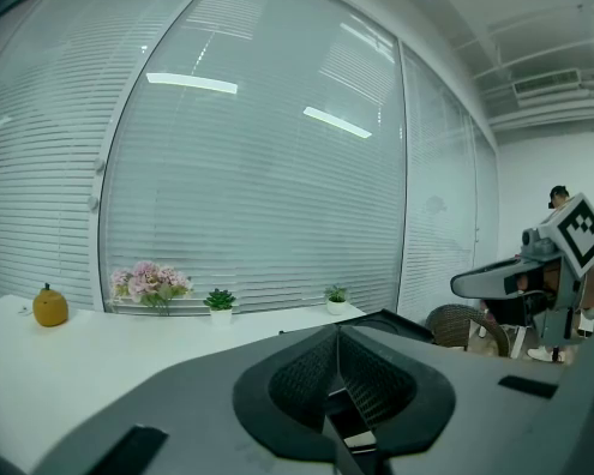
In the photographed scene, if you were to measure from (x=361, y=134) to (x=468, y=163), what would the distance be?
1185mm

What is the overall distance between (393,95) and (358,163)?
0.505 meters

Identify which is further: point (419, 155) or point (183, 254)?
point (419, 155)

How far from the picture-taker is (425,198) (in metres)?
0.775

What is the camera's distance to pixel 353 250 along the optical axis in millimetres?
635

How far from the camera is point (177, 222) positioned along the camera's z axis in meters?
0.447

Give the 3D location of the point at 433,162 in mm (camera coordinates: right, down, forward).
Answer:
(758, -440, 803)

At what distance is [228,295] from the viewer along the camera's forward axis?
0.442 metres

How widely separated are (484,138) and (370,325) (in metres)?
2.474

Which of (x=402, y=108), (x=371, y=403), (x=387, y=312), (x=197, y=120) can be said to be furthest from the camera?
(x=402, y=108)

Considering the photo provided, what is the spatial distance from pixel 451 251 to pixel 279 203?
3.668 feet

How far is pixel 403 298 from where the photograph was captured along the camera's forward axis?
736mm

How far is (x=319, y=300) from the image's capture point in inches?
23.36

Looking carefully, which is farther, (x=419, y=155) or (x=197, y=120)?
(x=419, y=155)

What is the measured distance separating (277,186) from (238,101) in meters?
0.293

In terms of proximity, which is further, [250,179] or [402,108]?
[402,108]

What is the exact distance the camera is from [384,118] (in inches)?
26.44

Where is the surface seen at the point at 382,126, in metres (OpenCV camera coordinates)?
(0.356, -0.498, 0.667)

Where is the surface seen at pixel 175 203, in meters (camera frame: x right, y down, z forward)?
(-0.318, -0.088, 0.443)

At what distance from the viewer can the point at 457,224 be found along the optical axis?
0.925 m

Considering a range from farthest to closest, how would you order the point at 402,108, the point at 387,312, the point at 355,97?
the point at 402,108 → the point at 355,97 → the point at 387,312

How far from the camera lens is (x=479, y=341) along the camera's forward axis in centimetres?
115.4

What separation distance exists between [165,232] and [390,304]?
87.2cm
